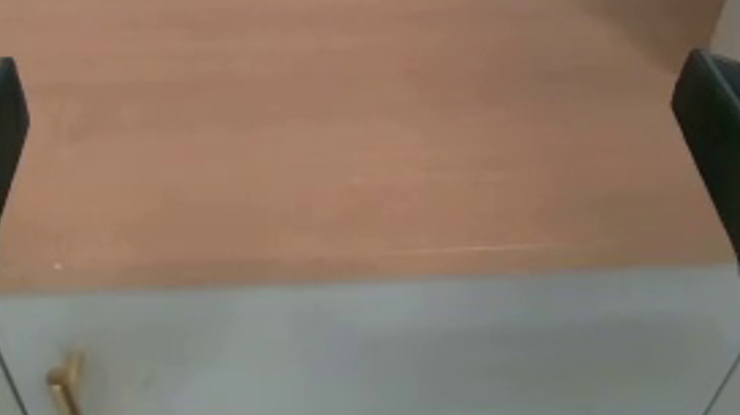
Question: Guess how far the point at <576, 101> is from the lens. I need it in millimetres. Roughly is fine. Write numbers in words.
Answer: four hundred sixty-seven millimetres

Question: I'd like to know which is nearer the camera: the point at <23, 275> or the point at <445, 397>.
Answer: the point at <23, 275>

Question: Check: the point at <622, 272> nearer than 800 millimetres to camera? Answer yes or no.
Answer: yes

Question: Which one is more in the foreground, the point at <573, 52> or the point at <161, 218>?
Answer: the point at <161, 218>

